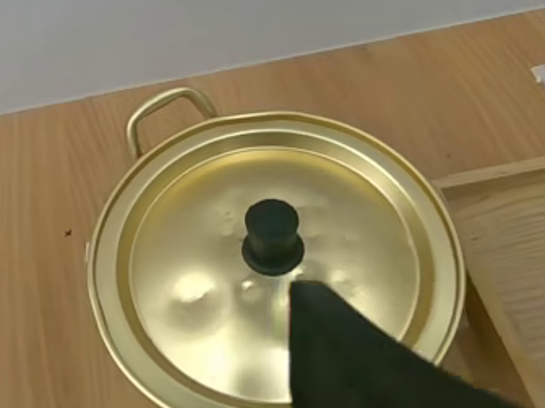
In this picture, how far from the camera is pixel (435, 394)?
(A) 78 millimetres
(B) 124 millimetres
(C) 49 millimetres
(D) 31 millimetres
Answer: (A) 78 millimetres
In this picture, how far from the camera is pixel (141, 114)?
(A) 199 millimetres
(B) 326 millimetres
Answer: (B) 326 millimetres
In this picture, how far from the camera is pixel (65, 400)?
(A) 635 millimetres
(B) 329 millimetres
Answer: (B) 329 millimetres
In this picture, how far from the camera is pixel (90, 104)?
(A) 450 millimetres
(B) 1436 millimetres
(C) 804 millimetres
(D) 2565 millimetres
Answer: (A) 450 millimetres
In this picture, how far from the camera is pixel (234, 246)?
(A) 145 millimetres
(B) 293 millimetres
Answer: (B) 293 millimetres
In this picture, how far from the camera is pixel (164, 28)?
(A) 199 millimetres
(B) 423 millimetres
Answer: (B) 423 millimetres
